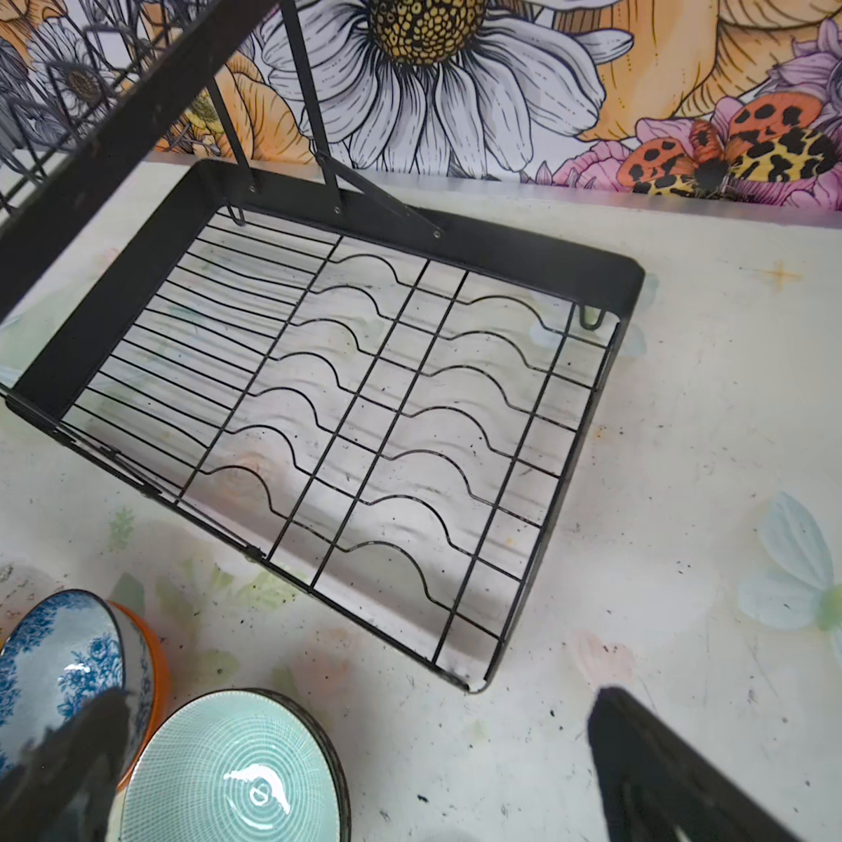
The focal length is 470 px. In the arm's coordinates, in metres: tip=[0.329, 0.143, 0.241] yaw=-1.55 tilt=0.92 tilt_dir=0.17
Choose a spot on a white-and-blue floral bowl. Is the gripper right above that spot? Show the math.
White-and-blue floral bowl: at (76, 650)
Where the gripper would land: (426, 695)
Gap right in the picture ≈ -0.230 m
Gap up in the picture ≈ 0.027 m
Picture right, in the arm's axes = (cos(yaw), sin(yaw)) = (cos(-1.55), sin(-1.55)) = (0.021, -1.000)
Picture up, in the arm's axes = (-sin(yaw), cos(yaw)) = (1.000, 0.021)
Move = gap right × picture right + gap up × picture up = -0.230 × (0.021, -1.000) + 0.027 × (1.000, 0.021) = (0.022, 0.231) m
Goal = tip + move = (0.329, 0.143) + (0.022, 0.231) = (0.351, 0.374) m
Length of the move = √(0.022² + 0.231²) = 0.232 m
Lined up (within 0.02 m)? 0.232 ≥ 0.02, so no
